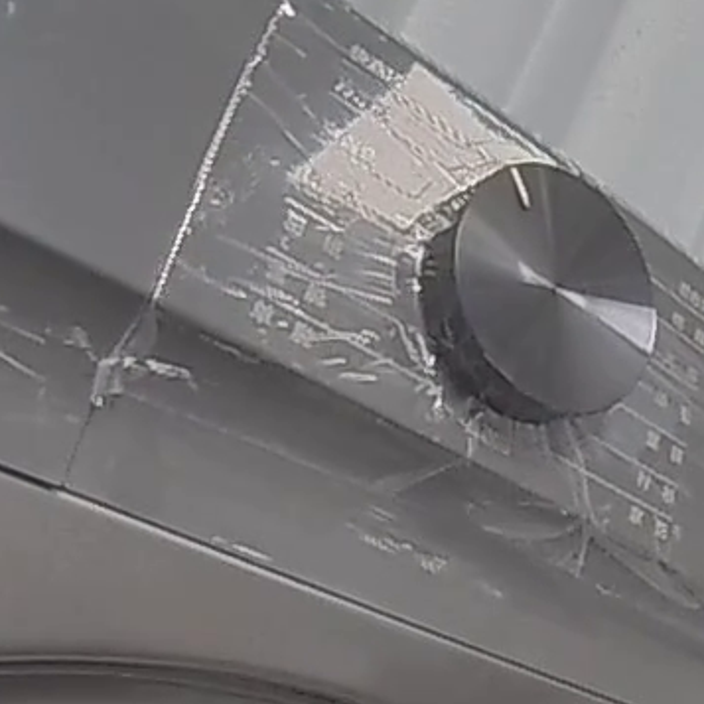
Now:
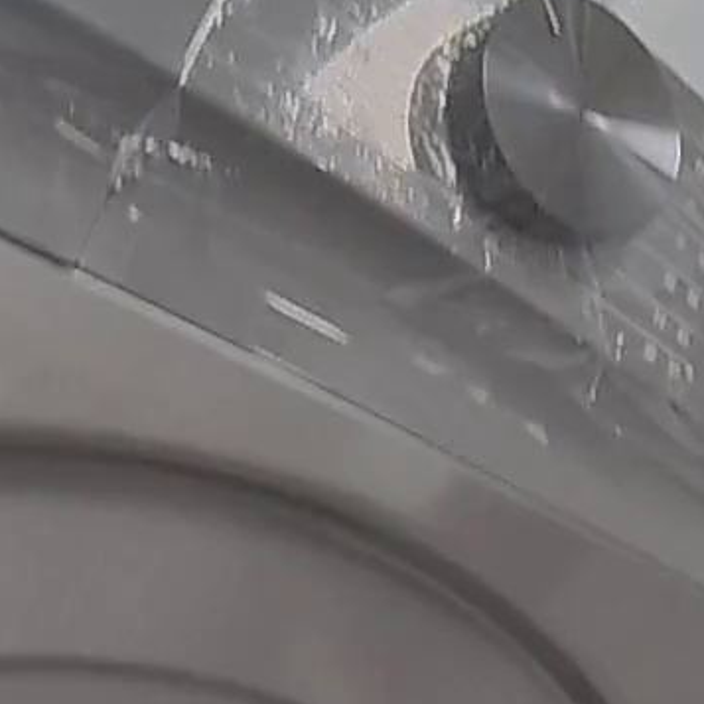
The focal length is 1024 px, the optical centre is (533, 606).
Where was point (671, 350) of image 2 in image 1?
[657, 509]
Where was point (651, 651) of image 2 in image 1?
out of view
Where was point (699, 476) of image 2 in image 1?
[691, 627]
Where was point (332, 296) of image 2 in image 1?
[318, 494]
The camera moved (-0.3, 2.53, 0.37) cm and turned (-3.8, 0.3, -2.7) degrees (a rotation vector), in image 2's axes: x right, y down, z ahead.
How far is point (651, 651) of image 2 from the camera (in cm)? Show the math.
Same point in image 1: out of view, so can't triangulate
Estimated depth ≈ 29.3 cm
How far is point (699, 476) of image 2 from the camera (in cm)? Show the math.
Same point in image 1: (691, 627)
Lens distortion: small
Corrected for the turn = (691, 627) rotated by (3.8, -0.3, 2.7) degrees = (686, 566)
Disparity in y = 566 − 476 = 90 px
Pixels from centre = 566 − 606 = -40 px
Depth = (focal length × move down − pixels from centre × move ahead) ÷ disparity = (1024 × 2.53 − (-40) × 0.37) ÷ 90 = (2590.72 − (-14.8)) ÷ 90 = 2605.52 ÷ 90 = 29.0 cm
